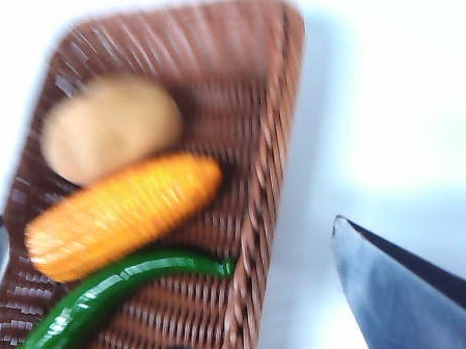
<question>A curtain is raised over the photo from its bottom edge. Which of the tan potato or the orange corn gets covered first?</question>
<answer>the orange corn</answer>
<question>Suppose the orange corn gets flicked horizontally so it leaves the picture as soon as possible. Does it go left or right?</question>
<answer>left</answer>
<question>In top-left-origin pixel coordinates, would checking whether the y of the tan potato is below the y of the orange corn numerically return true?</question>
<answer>yes</answer>
